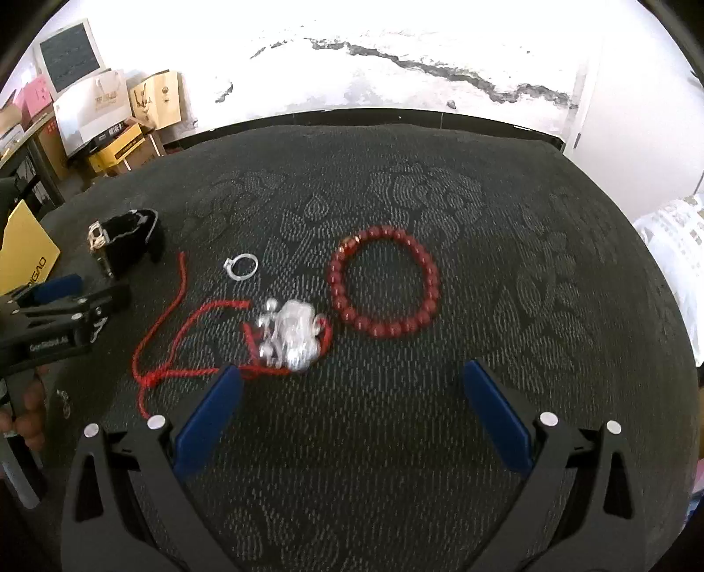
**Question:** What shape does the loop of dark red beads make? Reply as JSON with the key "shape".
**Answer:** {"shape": "circle"}

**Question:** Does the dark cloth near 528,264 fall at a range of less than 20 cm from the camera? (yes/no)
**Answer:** Yes

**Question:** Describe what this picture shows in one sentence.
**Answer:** A gripper is over a dark, patterned surface holding a red beaded bracelet, a red cord with silvery and clear charms, a silver ring and a watch-like item with a black strap, with a cracked white wall behind.

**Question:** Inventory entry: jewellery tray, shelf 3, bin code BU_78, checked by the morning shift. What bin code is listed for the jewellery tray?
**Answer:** BU_78

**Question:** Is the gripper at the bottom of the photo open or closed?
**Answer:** It is open.

